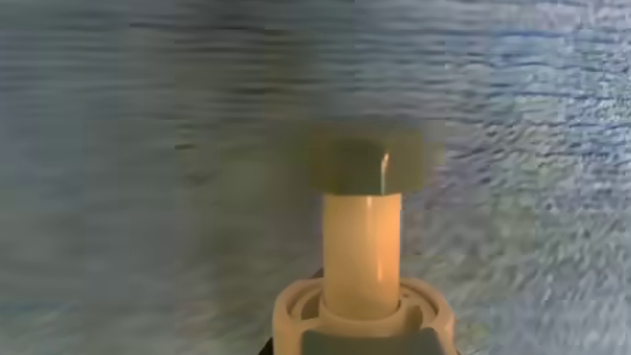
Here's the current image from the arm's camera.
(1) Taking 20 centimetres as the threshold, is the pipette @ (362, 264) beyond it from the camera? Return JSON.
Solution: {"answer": false}
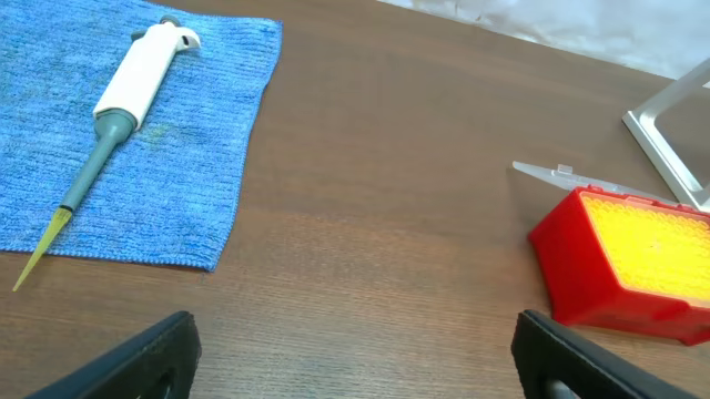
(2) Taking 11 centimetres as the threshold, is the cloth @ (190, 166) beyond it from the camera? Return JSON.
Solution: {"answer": true}
